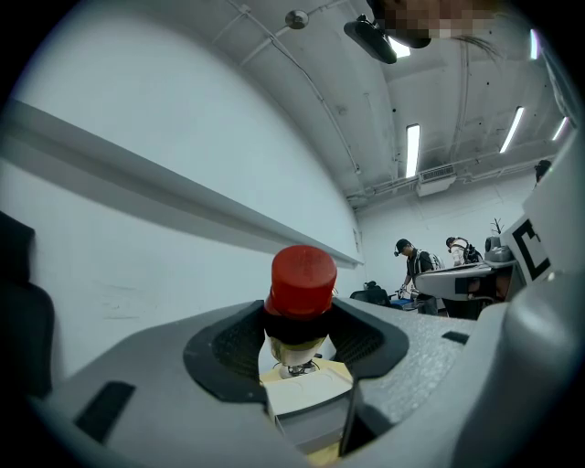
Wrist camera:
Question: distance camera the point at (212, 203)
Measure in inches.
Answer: 24.0 in

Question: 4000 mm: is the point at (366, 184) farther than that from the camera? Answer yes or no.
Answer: no

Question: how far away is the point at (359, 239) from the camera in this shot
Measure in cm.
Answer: 358.7 cm

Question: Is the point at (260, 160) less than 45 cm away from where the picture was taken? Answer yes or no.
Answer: no

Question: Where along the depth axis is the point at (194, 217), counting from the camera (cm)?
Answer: 58.0 cm

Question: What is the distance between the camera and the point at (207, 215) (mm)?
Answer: 639 mm

